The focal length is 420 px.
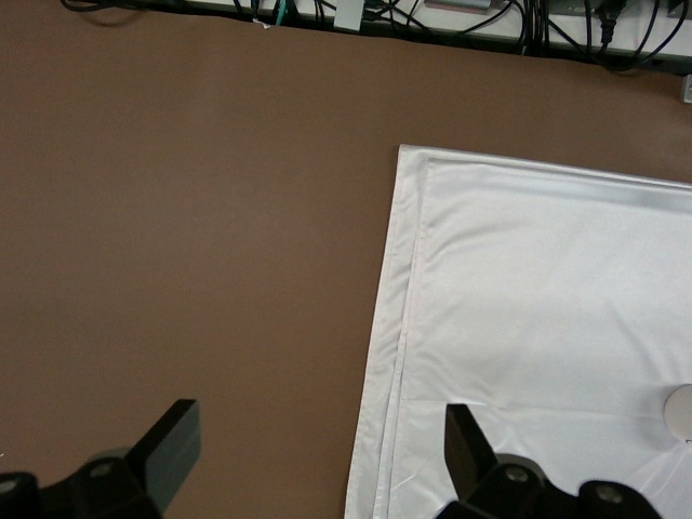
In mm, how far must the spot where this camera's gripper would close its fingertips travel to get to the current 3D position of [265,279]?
471

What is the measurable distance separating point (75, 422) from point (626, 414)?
2.697 ft

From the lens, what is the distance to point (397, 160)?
61.5 cm

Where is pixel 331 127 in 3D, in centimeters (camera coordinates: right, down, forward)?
(-2.6, -20.2, 61.7)

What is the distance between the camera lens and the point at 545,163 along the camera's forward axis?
2.007 feet

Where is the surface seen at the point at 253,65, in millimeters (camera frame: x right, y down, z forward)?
(-142, -294, 616)

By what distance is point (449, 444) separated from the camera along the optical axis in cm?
14.4

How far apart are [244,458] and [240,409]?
0.075 metres

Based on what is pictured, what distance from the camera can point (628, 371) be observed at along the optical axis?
24.31 inches

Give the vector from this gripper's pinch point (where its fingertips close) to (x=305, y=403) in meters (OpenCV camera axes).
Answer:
(-0.055, 0.145, 0.457)

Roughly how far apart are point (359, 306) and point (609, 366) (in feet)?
1.252

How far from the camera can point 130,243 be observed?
619mm

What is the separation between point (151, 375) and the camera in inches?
24.41

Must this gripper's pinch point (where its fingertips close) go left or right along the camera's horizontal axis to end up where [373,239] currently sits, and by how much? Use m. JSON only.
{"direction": "right", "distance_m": 0.046}

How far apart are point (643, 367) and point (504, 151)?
381 millimetres

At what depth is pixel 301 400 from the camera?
62.1 cm

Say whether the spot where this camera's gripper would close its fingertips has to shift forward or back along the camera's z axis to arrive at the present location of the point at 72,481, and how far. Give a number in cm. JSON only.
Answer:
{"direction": "back", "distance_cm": 6.3}

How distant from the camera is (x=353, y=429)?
0.622m

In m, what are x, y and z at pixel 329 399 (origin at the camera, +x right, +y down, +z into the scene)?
(-0.030, 0.201, 0.621)

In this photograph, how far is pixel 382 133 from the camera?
616mm

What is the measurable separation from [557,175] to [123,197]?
0.641m

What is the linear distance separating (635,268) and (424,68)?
0.430m
